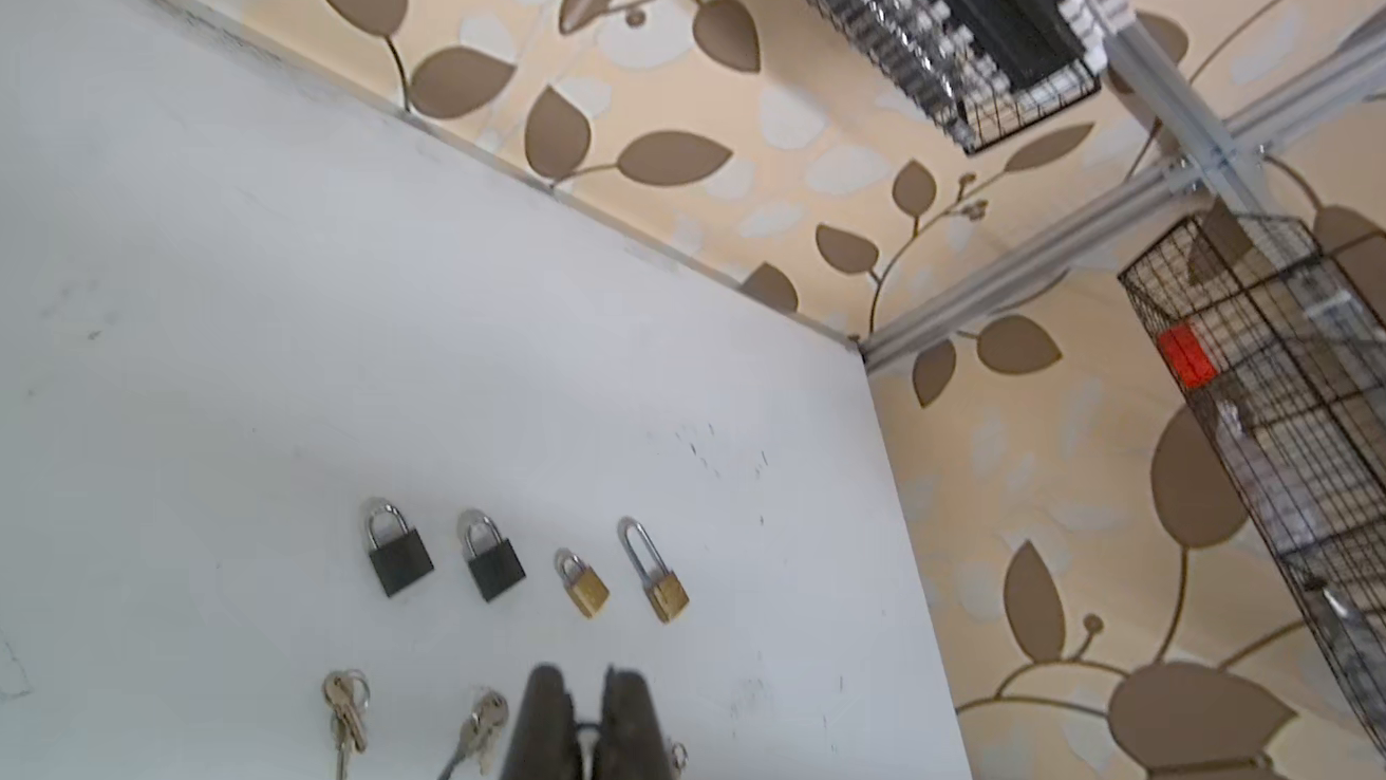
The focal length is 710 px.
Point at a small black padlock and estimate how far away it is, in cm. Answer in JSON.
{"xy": [492, 562], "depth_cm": 47.3}
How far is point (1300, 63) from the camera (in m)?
0.65
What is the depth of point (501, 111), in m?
0.67
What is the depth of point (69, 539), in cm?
35.3
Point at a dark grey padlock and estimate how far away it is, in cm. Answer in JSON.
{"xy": [400, 558], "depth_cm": 43.6}
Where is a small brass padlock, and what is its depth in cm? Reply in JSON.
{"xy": [661, 585], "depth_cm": 54.5}
